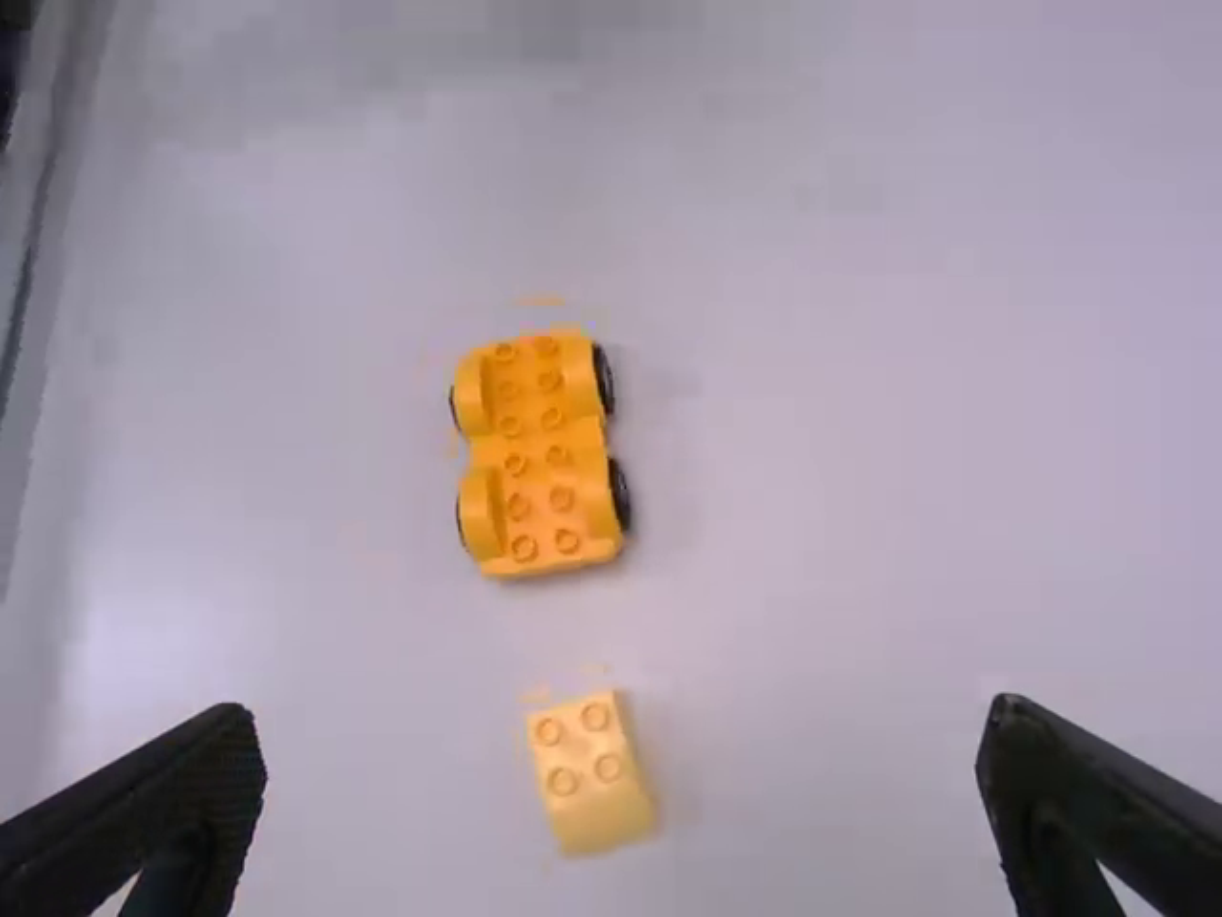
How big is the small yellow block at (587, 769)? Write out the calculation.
Physical size ≈ 4.7 cm
Edges: (568, 704), (611, 847)
Size in the image = √((611 − 568)² + (847 − 704)²) = 149 px
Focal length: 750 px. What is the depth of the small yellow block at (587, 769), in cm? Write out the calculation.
Depth = focal length × physical size / size in the image = 750 × 4.7 / 149 = 23.7 cm
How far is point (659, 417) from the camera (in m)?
0.298
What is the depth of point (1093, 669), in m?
0.242
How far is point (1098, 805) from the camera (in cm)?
7.2
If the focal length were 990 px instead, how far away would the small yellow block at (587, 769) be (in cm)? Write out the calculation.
Depth = focal length × physical size / size in the image = 990 × 4.7 / 149 = 31.2 cm
